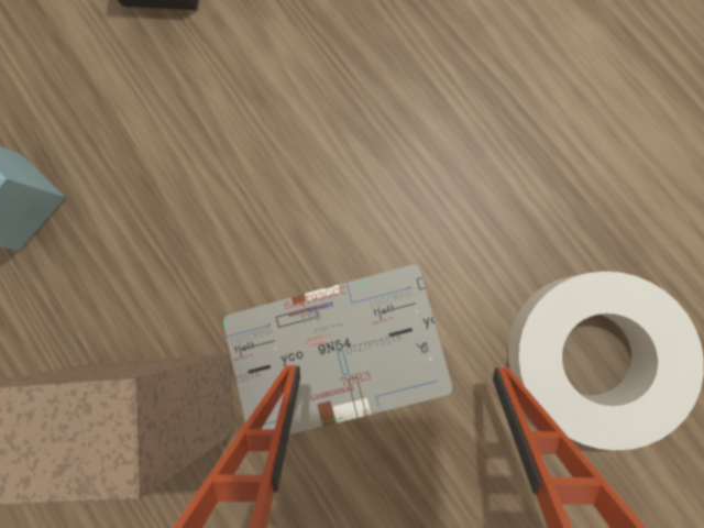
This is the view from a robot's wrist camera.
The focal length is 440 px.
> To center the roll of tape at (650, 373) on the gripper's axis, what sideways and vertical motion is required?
In the plane perpendicular to the gripper's axis, the tool must move to align with the roll of tape at (650, 373) by 9.0 centimetres to the right and 0.9 centimetres down.
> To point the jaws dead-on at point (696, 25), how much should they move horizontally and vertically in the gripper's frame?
In the plane perpendicular to the gripper's axis, the tool must move to align with point (696, 25) by 12.4 centimetres to the right and 10.1 centimetres up.
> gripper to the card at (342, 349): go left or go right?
Horizontally, the card at (342, 349) is offset from the gripper to the left.
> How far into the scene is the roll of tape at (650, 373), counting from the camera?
The camera depth at the roll of tape at (650, 373) is 15.6 centimetres.
